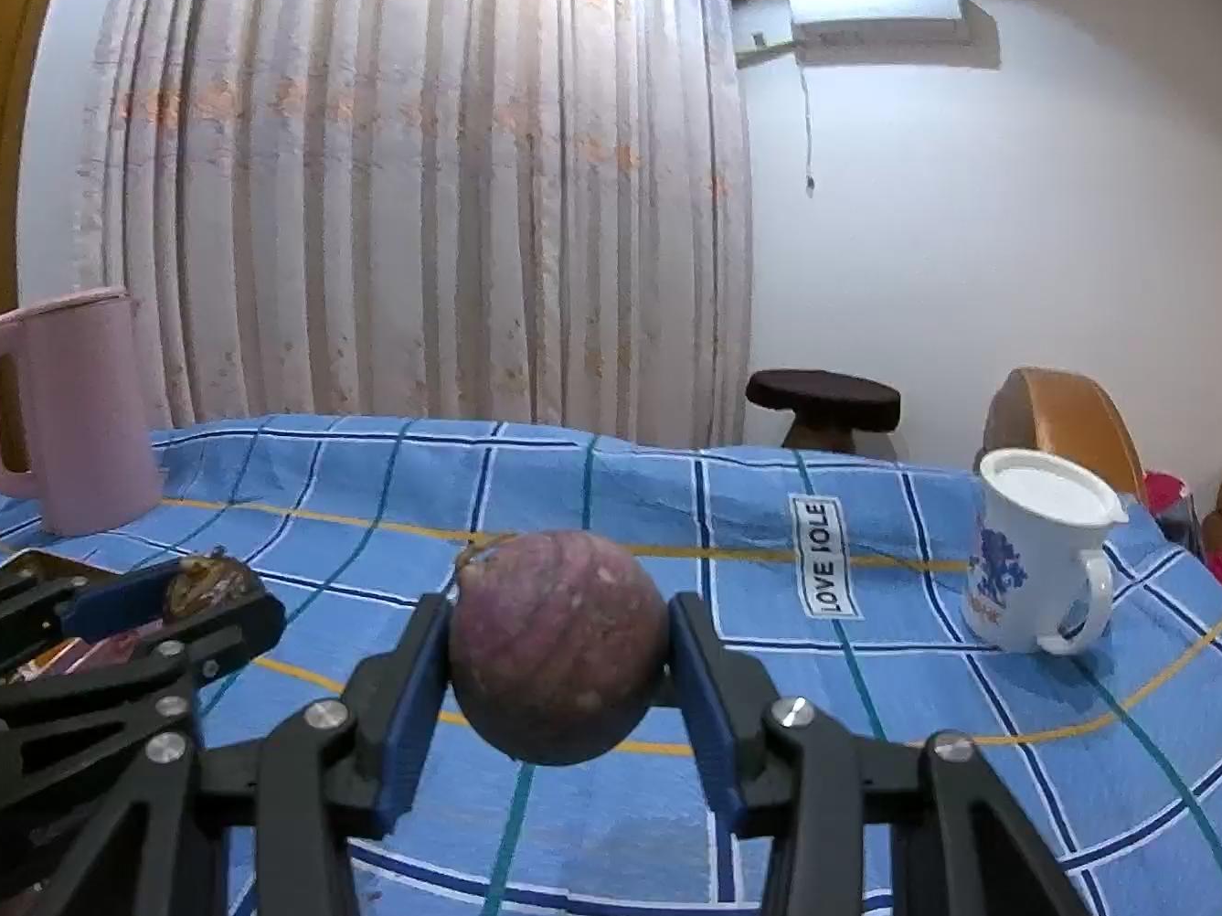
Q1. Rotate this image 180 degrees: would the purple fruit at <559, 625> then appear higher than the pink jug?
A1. yes

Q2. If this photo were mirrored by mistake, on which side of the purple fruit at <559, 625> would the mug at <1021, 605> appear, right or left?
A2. left

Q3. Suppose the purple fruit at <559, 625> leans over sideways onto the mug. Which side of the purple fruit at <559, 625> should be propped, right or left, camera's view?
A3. right

